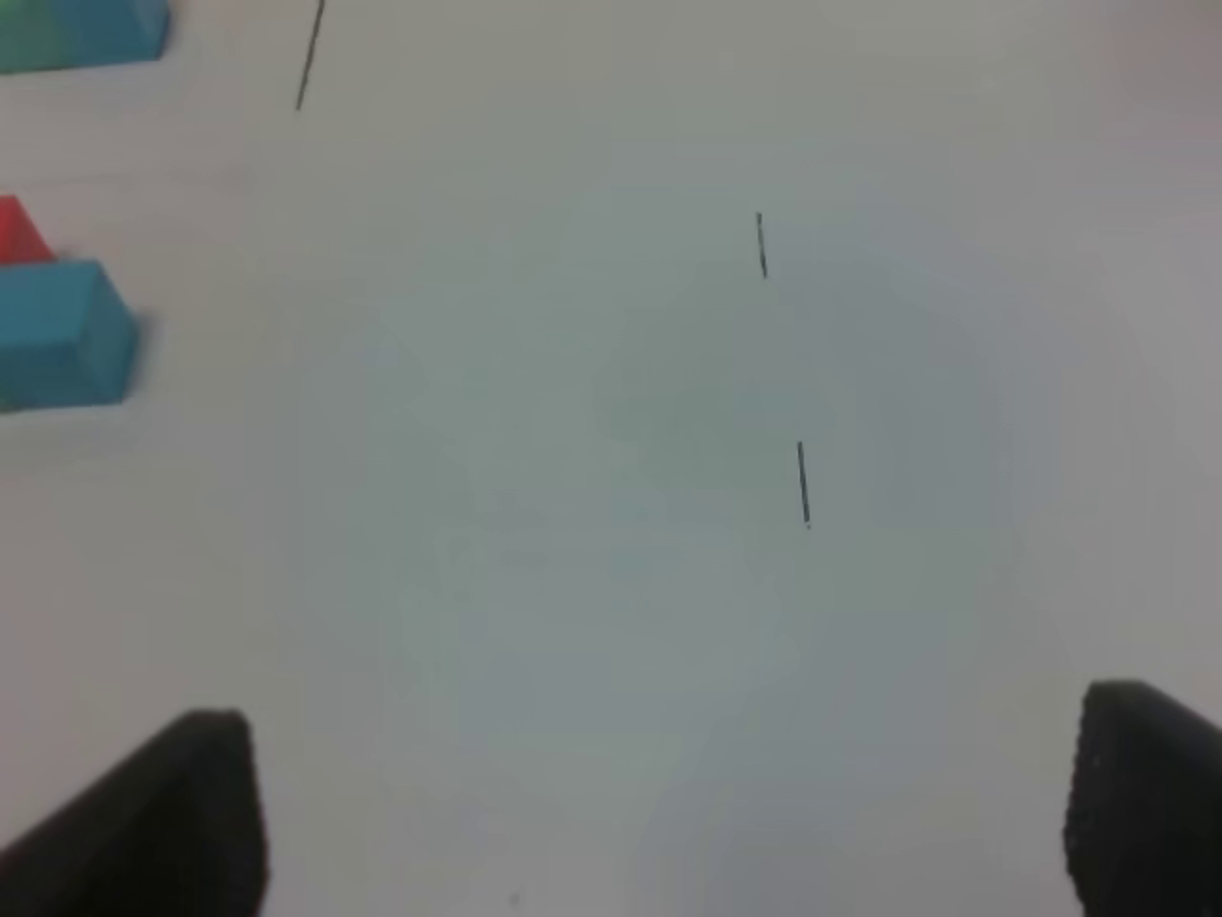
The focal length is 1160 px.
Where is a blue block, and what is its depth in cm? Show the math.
Location: (69, 333)
Edges: (68, 262), (68, 405)
Span in pixels = 405 - 262 = 143 px
Real span ≈ 5.4 cm
Depth = focal length × real span / span in pixels = 1160 × 5.4 / 143 = 43.8 cm
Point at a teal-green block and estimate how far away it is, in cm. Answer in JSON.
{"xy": [31, 39], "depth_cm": 56.6}
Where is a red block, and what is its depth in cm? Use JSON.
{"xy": [23, 247], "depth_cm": 46.6}
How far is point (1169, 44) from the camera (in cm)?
55.2
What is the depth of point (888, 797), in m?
0.35
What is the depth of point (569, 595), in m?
0.39
